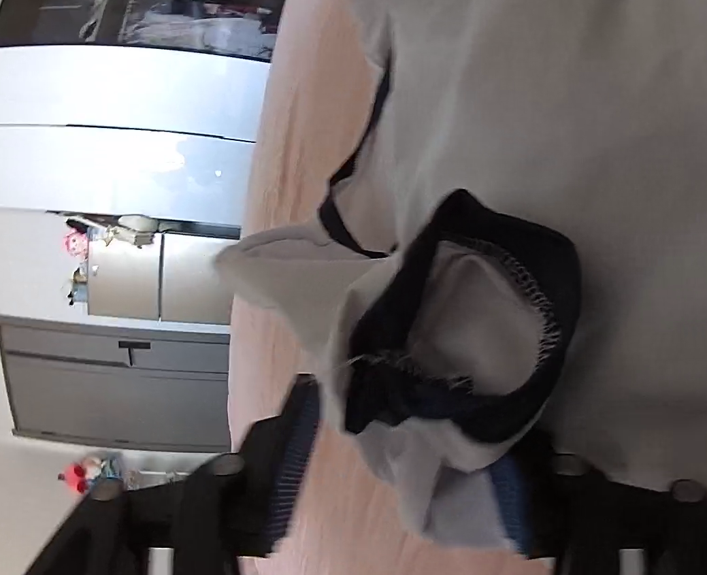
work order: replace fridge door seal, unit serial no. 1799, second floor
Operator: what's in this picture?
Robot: a gripper is holding a light grey piece of clothing with dark trim over a peach-coloured surface, with a room in the background.
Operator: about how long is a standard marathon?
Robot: about 42.2 kilometres
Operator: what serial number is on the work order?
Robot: the serial number is 1799.
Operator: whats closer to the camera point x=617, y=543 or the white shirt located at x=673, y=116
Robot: point x=617, y=543
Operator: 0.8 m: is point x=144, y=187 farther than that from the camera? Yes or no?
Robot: yes
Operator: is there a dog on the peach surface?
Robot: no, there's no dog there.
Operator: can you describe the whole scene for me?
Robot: the view is turned sideways, and a black gripper with ridged blue pads is at a pale grey garment with black edging. the garment lies on a soft-looking peach surface. behind it are glossy white panels, a silver fridge-like unit with things on top, and a grey door.
